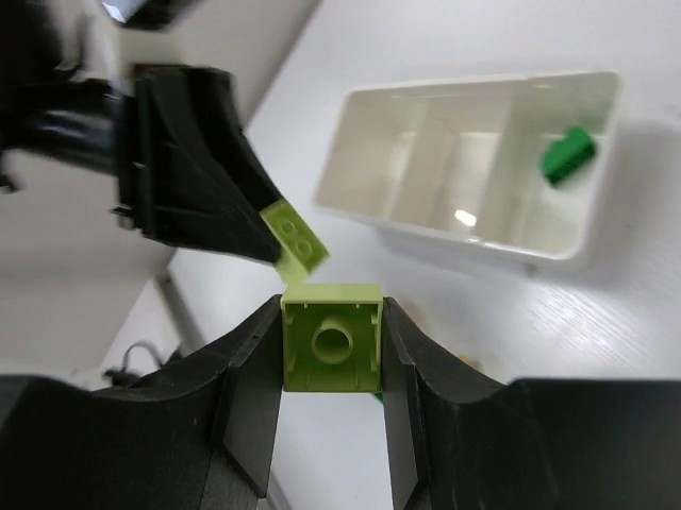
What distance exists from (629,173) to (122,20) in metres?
0.380

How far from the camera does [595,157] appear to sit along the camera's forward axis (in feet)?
1.188

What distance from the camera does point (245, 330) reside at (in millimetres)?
107

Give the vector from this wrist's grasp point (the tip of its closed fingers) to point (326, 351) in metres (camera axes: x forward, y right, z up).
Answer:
(-0.016, -0.002, -0.012)

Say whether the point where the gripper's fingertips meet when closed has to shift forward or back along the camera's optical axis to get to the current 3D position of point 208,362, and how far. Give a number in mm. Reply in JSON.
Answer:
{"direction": "back", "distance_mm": 63}

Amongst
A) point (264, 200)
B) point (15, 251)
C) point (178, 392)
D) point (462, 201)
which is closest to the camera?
point (178, 392)

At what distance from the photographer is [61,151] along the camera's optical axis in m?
0.264

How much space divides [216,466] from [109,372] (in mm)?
595

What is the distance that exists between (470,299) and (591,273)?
0.107m

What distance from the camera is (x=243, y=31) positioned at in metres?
0.664

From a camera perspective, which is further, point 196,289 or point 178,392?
point 196,289

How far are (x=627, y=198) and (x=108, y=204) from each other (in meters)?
0.727

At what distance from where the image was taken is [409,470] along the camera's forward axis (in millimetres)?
71

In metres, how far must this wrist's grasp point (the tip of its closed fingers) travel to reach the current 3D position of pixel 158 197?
0.159

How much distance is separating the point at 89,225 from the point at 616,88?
2.466ft

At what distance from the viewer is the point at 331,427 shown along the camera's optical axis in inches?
18.72

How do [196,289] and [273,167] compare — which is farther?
[196,289]

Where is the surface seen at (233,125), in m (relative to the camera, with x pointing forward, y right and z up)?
(0.273, -0.076, 0.083)

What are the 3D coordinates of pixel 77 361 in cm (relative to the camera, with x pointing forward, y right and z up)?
(83.3, -55.0, -22.2)

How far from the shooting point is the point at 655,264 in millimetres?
319

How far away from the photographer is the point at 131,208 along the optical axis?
0.252 m

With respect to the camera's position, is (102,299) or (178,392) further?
(102,299)

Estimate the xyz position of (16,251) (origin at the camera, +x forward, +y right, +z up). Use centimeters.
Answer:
(65.6, -53.0, 0.1)

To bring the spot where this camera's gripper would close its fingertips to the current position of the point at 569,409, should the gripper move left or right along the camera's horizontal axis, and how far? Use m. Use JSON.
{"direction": "right", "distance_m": 0.023}

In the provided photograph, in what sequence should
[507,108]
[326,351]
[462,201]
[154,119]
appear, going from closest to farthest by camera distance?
[326,351] < [154,119] < [507,108] < [462,201]

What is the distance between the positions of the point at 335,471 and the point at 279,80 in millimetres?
607

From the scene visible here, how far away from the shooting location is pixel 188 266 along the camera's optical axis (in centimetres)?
75.9
